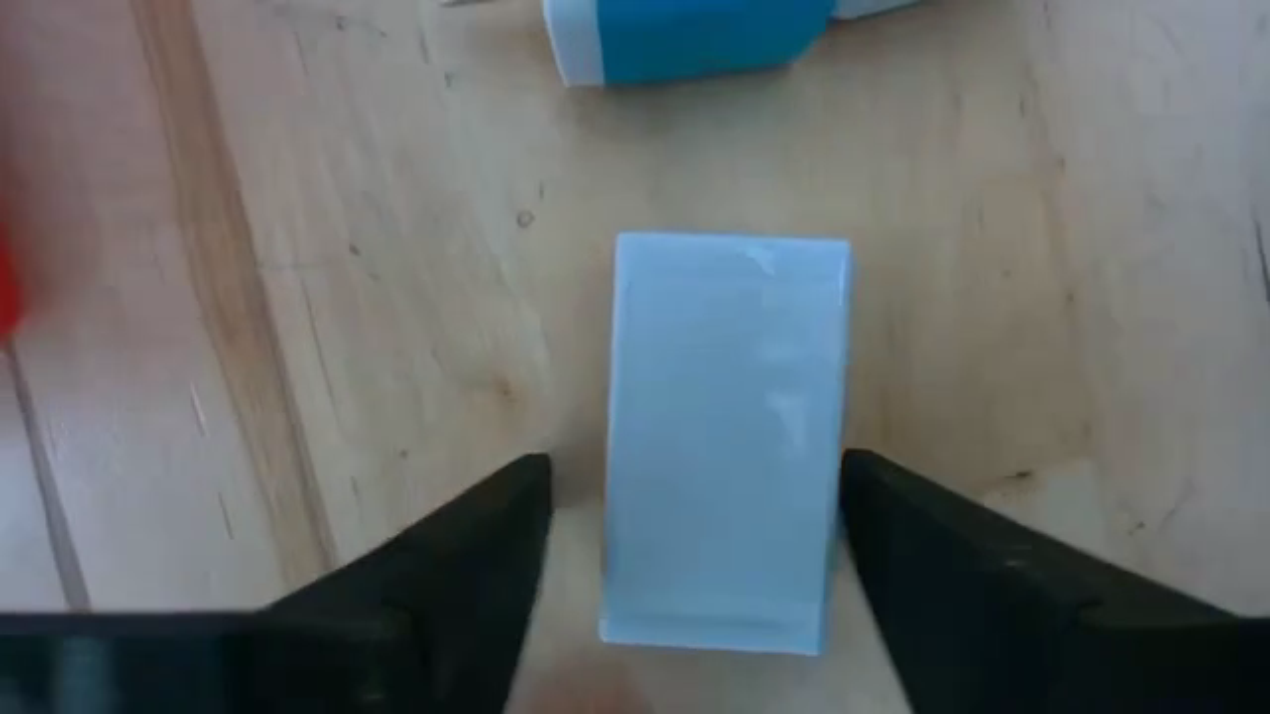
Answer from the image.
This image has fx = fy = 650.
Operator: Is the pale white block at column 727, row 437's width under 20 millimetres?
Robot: No.
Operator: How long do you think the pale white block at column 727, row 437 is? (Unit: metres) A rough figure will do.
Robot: 0.05 metres.
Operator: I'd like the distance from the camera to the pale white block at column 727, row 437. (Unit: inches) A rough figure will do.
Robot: 3 inches.
